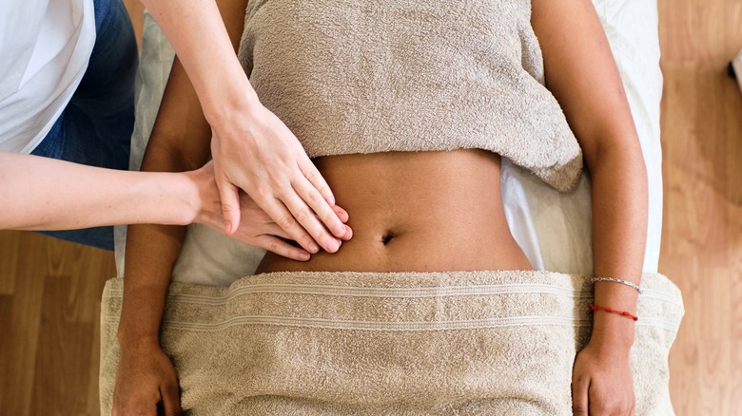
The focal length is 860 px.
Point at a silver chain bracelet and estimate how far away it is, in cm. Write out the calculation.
Pixel: (618, 281)
Opposite edges: (593, 277), (643, 291)
Span in pixels = sqrt((643 - 593)^2 + (291 - 277)^2) = 52 px
Real span: about 6.2 cm
Depth = focal length * real span / span in pixels = 860 * 6.2 / 52 = 102.5 cm
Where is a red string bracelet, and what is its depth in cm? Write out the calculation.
Pixel: (613, 312)
Opposite edges: (589, 306), (638, 317)
Span in pixels = sqrt((638 - 589)^2 + (317 - 306)^2) = 50 px
Real span: about 6.1 cm
Depth = focal length * real span / span in pixels = 860 * 6.1 / 50 = 104.9 cm
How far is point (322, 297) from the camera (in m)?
0.98
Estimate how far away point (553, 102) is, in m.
1.05
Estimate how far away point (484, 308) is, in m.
0.97
